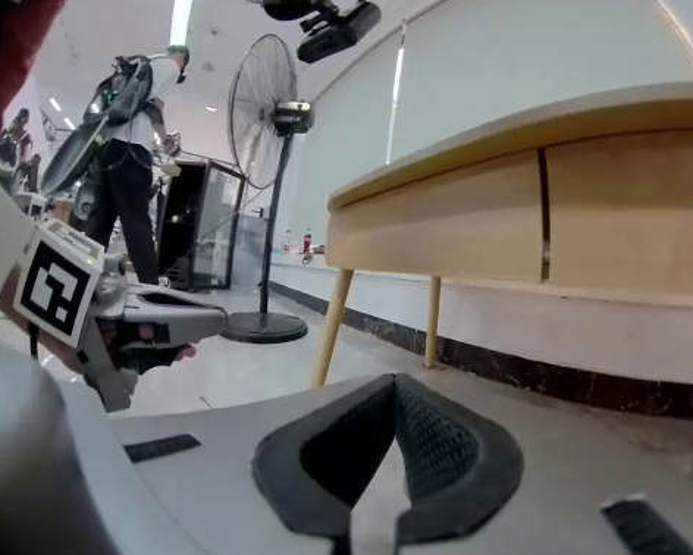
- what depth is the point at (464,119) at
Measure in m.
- 0.852 meters
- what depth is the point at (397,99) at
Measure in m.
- 1.273 meters
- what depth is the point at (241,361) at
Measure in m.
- 0.684 meters
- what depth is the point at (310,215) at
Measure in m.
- 2.210 meters
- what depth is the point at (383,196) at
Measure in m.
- 0.303 meters
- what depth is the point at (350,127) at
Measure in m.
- 1.750 meters
